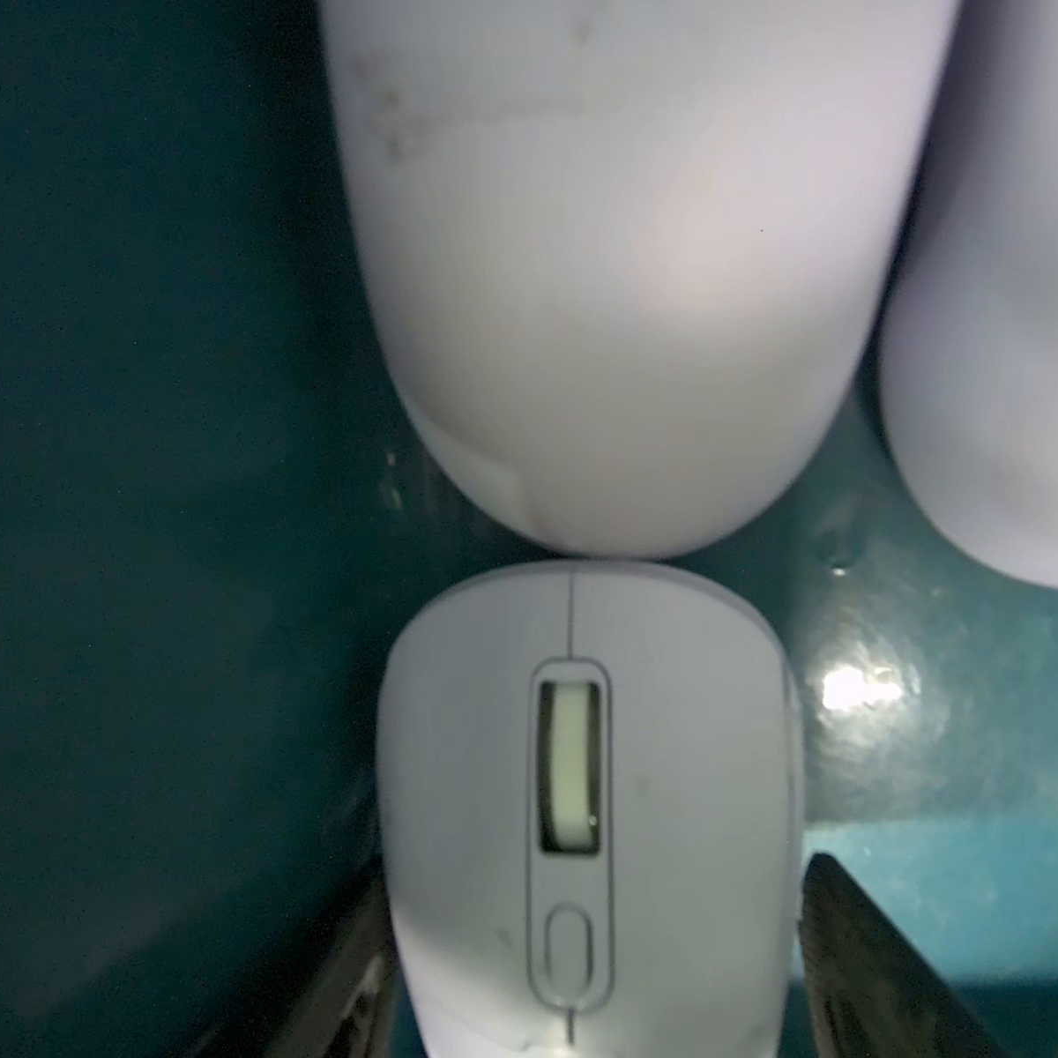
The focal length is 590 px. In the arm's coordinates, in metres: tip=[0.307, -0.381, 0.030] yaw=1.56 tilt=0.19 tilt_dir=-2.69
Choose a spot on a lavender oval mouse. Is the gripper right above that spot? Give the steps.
Lavender oval mouse: at (587, 779)
Going straight down, the gripper lands at: (599, 875)
Offset right in the picture ≈ -0.001 m
Offset up in the picture ≈ 0.025 m
Picture right, in the arm's axes = (cos(yaw), sin(yaw)) = (cos(1.56), sin(1.56)) = (0.011, 1.000)
Picture up, in the arm's axes = (-sin(yaw), cos(yaw)) = (-1.000, 0.011)
Move = offset right * picture right + offset up * picture up = -0.001 * (0.011, 1.000) + 0.025 * (-1.000, 0.011) = (-0.025, -0.001) m
Target = tip + move = (0.307, -0.381) + (-0.025, -0.001) = (0.282, -0.382) m
Distance to move = sqrt((-0.025)^2 + (-0.001)^2) = 0.025 m
Lined up (within 0.02 m)? 0.025 >= 0.02, so no
